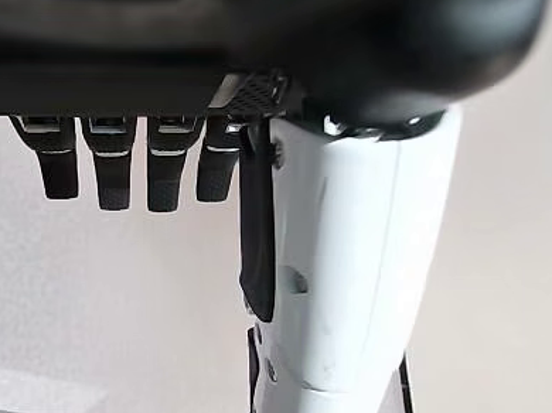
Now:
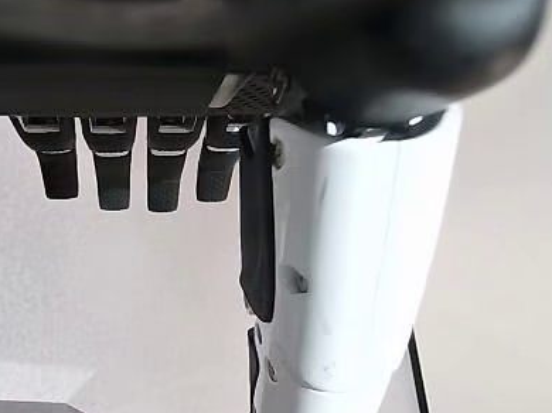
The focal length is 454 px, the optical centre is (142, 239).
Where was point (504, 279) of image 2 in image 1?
[504, 336]
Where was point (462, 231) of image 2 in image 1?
[464, 285]
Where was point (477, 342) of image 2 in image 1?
[474, 398]
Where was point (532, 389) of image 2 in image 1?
out of view
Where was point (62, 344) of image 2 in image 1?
[78, 361]
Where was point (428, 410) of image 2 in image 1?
out of view
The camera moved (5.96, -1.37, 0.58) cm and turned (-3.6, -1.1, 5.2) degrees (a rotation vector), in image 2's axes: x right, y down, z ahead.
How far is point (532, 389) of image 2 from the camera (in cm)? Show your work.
Same point in image 1: out of view, so can't triangulate
Depth: about 135.6 cm
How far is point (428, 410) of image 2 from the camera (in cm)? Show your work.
Same point in image 1: out of view, so can't triangulate
Depth: about 157.4 cm
